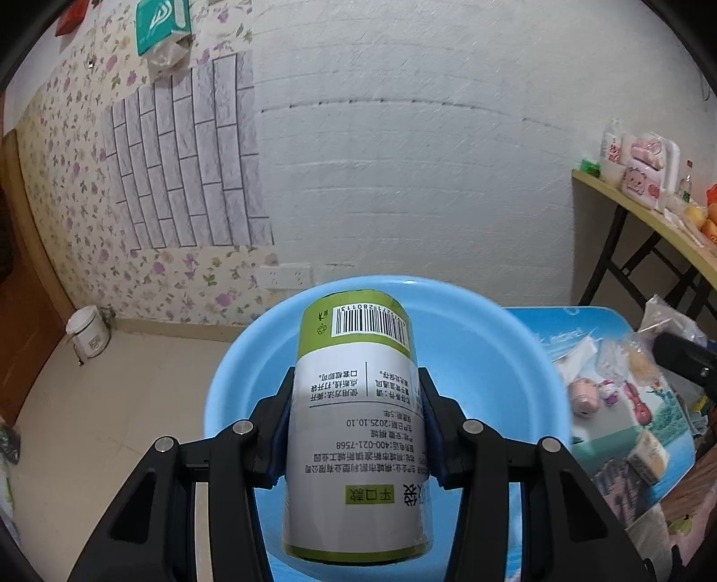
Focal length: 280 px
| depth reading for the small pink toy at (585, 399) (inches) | 8 |
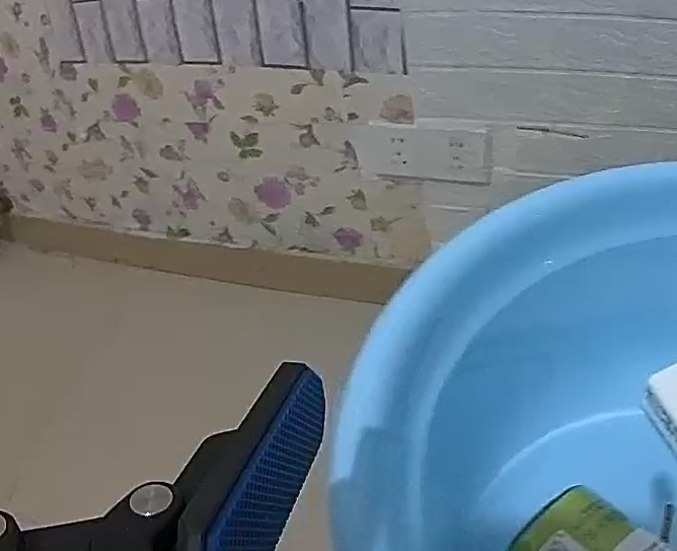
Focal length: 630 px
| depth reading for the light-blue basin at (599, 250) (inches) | 9 |
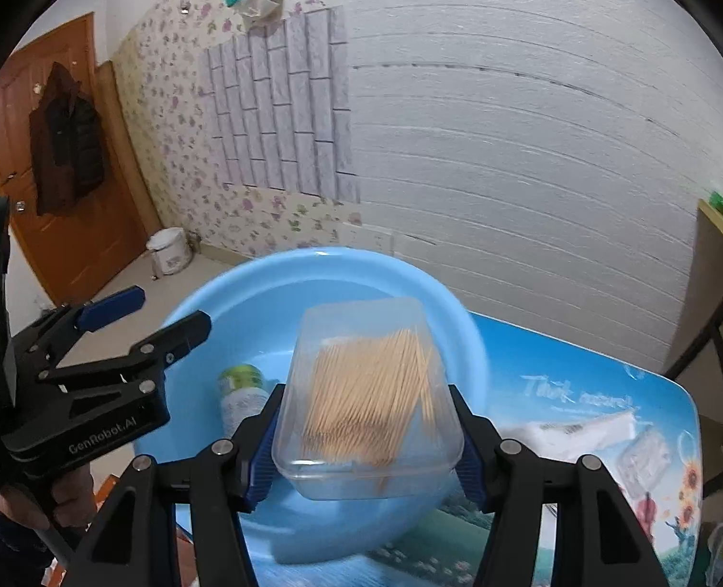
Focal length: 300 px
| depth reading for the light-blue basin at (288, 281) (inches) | 11 |
